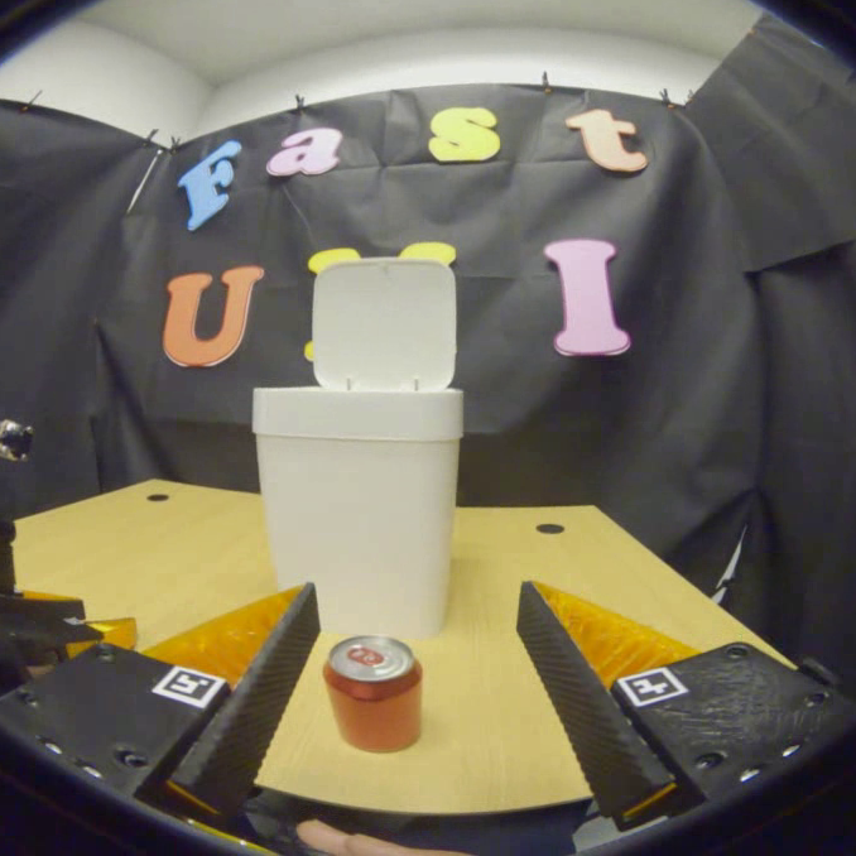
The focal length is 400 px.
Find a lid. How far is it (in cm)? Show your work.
Location: (383, 298)
Opposite edges: (312, 325), (456, 325)
Apparent span = 456 - 312 = 144 px
Real span ≈ 19.7 cm
Depth = focal length · real span / apparent span = 400 · 19.7 / 144 = 54.7 cm
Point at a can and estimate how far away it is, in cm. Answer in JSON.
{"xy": [371, 668], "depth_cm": 21.2}
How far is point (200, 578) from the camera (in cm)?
47.3
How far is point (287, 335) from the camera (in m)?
0.915
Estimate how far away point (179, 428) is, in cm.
94.7
